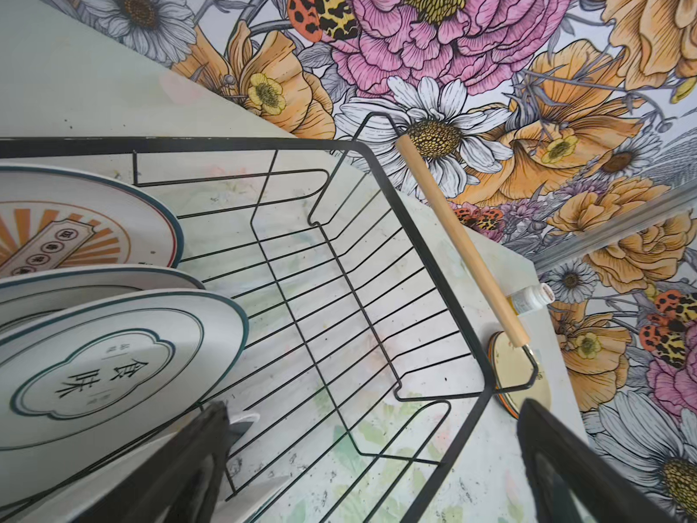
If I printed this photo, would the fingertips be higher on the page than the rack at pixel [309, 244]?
No
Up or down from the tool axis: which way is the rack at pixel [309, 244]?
Down
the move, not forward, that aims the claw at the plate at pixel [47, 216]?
Left 20.3 centimeters and up 2.4 centimeters
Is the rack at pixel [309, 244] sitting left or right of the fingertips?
Left
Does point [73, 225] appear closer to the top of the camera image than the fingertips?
Yes
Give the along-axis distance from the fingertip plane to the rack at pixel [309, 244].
33.5 centimeters
